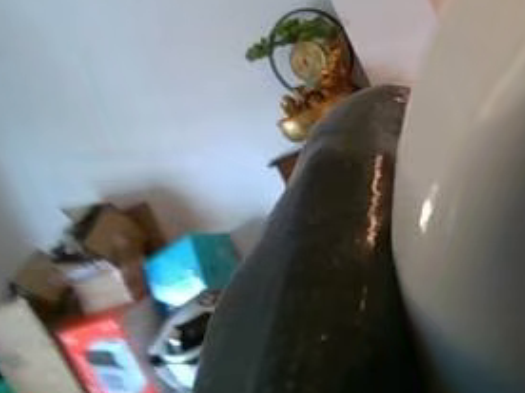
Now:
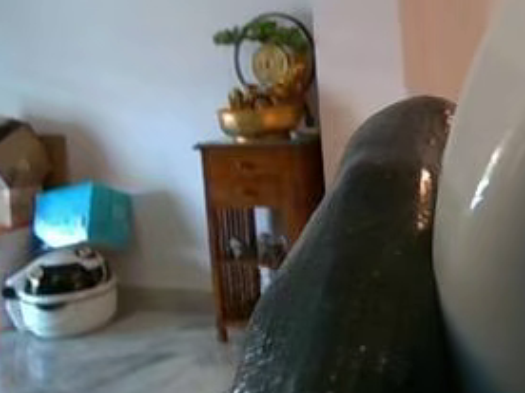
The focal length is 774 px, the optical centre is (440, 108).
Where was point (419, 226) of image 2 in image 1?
on the gripper
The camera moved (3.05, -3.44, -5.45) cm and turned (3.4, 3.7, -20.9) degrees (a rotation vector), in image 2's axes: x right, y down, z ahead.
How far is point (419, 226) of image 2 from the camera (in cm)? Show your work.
Match in image 1: it moves with the camera, so can't triangulate
Depth ~ 6.5 cm
